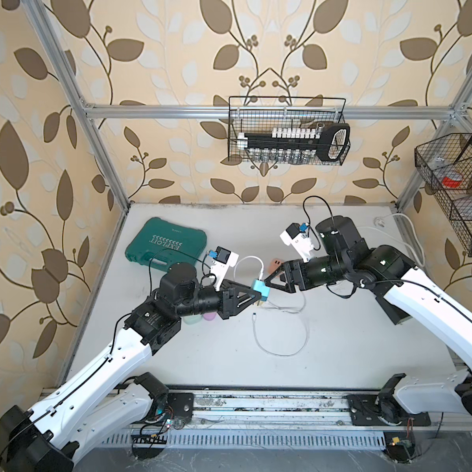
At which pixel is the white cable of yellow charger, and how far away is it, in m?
(305, 318), 0.916 m
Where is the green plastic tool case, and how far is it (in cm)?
(159, 244), 104.0 cm
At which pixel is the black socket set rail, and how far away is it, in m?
(261, 148), 0.869 m
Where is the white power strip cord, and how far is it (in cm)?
(379, 221), 113.1 cm
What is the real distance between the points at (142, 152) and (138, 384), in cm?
78.4
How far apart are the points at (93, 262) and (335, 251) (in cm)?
87.6
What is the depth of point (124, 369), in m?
0.481
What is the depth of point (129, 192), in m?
1.231
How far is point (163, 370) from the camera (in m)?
0.854
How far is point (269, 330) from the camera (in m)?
0.881
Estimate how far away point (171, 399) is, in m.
0.761
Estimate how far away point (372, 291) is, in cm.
49.0
